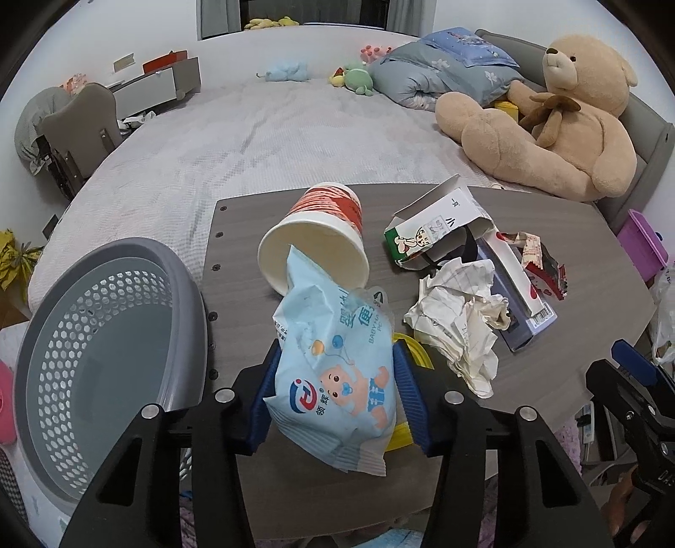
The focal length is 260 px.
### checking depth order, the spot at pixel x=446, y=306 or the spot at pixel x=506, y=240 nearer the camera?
the spot at pixel x=446, y=306

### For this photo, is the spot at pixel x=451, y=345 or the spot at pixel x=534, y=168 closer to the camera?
the spot at pixel x=451, y=345

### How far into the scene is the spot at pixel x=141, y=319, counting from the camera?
about 25.7 centimetres

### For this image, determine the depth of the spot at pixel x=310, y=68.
about 113.2 centimetres

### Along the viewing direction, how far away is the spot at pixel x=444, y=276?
about 16.1 centimetres

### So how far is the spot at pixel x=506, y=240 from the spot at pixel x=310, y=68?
about 161.7 centimetres

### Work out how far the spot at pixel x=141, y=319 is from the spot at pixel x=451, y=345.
about 33.6 centimetres

